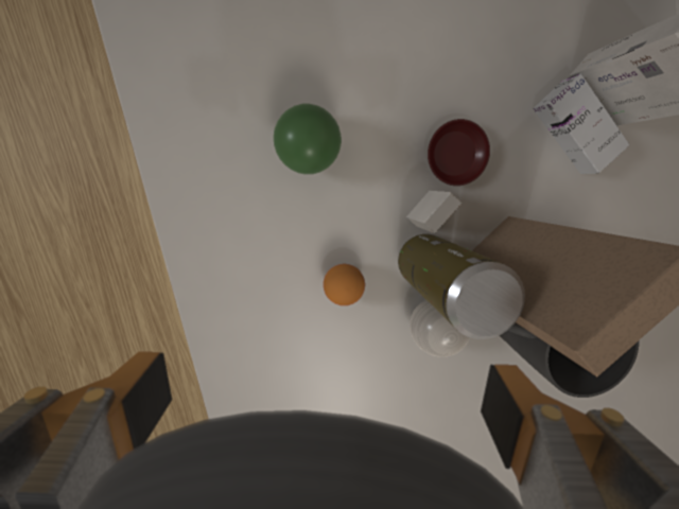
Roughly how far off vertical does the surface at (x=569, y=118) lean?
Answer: About 89°.
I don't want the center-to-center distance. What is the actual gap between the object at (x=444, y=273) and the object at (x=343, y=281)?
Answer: About 1.5 inches.
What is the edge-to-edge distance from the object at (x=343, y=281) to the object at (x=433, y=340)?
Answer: About 2.1 inches.
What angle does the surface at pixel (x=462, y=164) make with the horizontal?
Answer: About 0°.
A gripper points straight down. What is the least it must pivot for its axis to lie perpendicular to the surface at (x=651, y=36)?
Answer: About 89°.
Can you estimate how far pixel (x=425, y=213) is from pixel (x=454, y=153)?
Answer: About 3.0 inches.
